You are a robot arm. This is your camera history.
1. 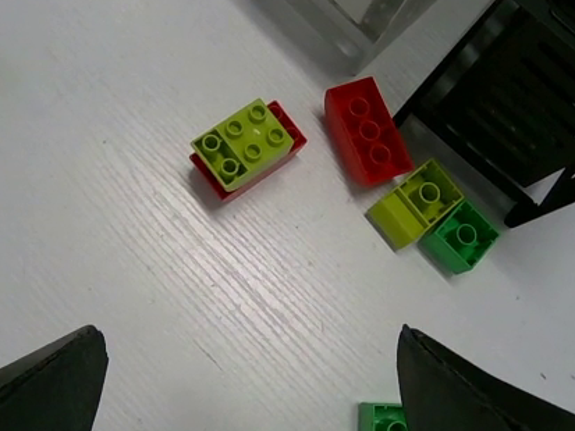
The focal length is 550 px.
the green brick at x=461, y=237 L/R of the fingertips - Right.
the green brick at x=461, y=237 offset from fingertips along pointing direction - 153 mm.
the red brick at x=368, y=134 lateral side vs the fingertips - Right.
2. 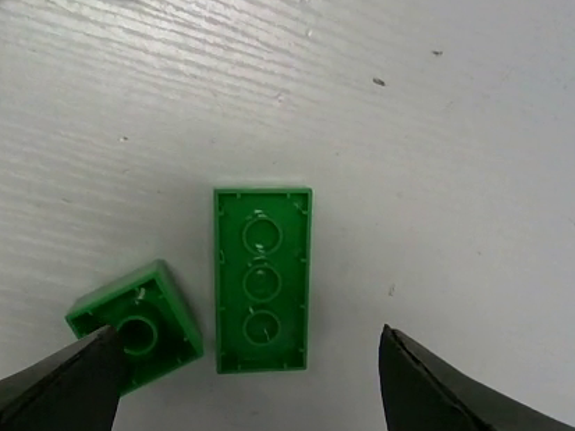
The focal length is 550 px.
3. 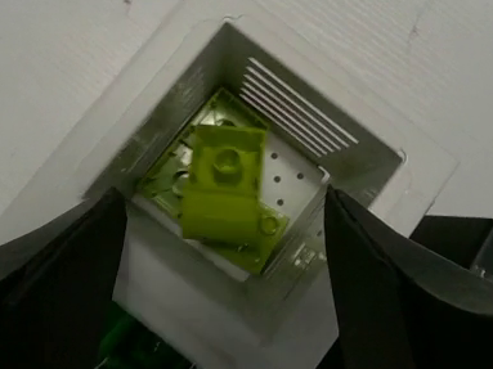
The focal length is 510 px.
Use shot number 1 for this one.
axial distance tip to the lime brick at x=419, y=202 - 164 mm.
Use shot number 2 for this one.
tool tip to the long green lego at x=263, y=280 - 40 mm.
